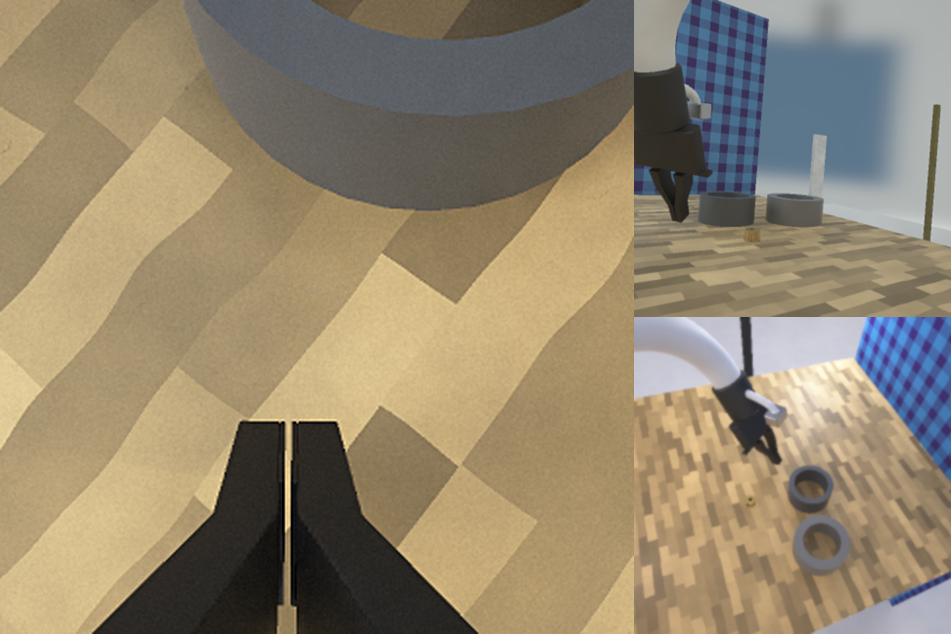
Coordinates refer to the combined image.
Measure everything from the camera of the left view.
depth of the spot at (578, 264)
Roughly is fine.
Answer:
7 inches
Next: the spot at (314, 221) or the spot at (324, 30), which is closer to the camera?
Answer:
the spot at (324, 30)
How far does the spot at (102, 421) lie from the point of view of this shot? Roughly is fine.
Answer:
7 inches
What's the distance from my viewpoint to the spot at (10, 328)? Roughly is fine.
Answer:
7 inches
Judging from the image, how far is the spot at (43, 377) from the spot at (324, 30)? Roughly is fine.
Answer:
4 inches
